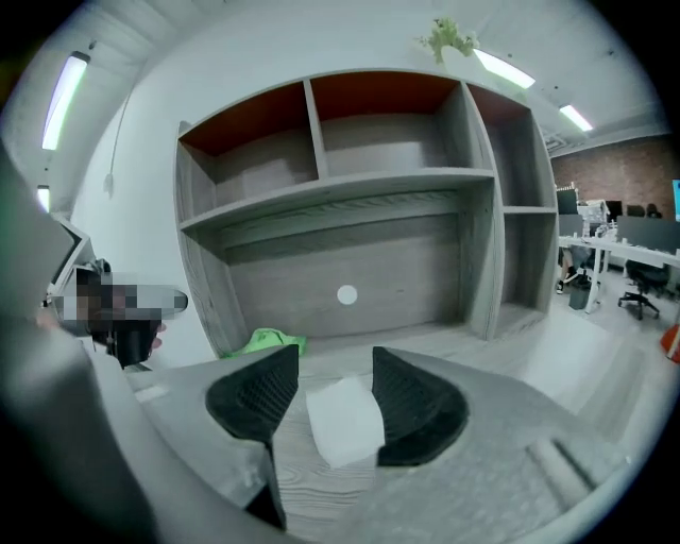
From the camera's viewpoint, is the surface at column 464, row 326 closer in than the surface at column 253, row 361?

nope

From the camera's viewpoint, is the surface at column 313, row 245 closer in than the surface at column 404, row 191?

nope

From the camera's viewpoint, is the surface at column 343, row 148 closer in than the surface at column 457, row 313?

yep

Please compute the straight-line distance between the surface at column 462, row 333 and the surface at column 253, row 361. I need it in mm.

about 428 millimetres

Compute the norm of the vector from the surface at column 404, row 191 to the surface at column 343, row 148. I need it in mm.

about 171 millimetres

